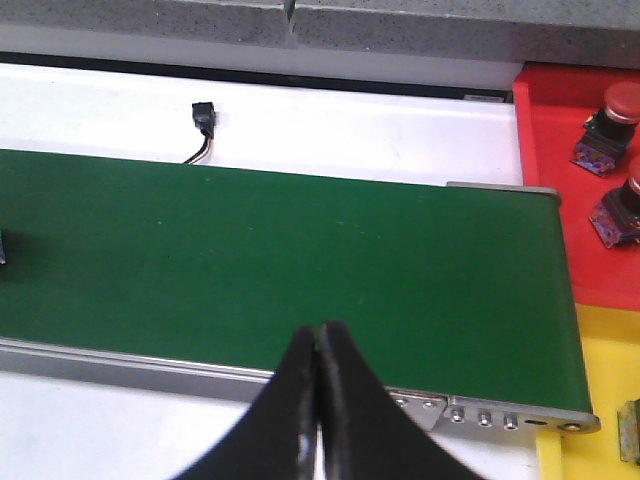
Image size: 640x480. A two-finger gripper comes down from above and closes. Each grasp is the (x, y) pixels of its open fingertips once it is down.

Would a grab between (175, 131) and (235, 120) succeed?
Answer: No

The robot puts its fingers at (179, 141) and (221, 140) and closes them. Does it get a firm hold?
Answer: No

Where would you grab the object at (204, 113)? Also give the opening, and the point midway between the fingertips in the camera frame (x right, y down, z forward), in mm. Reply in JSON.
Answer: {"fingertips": [[171, 124], [238, 114]], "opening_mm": 66, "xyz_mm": [-111, -109, 492]}

